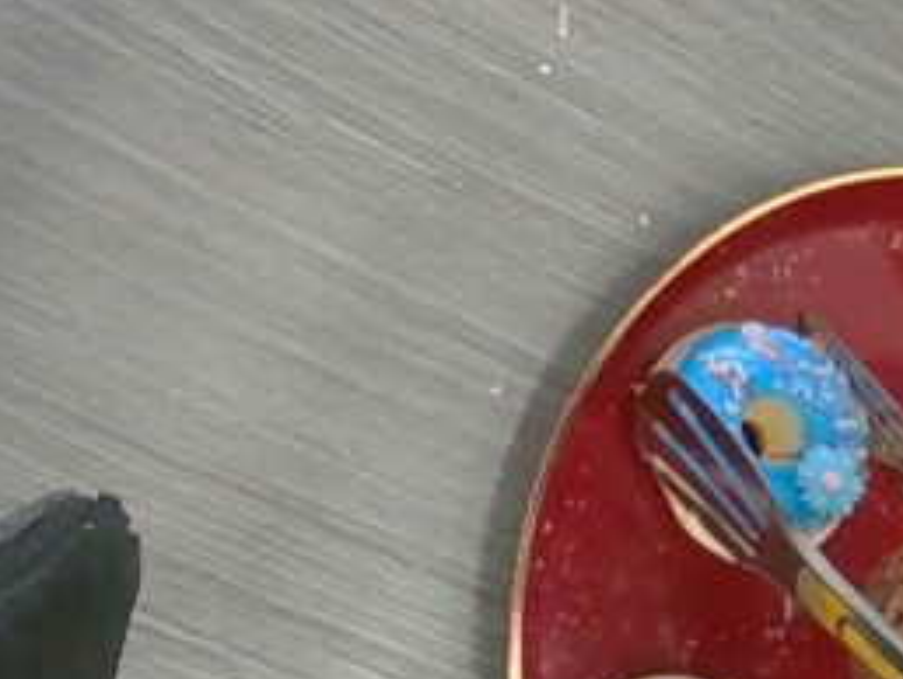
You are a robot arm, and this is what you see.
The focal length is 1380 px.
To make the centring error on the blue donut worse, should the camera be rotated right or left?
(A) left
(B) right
(A)
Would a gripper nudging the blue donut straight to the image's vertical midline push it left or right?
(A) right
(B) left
(B)
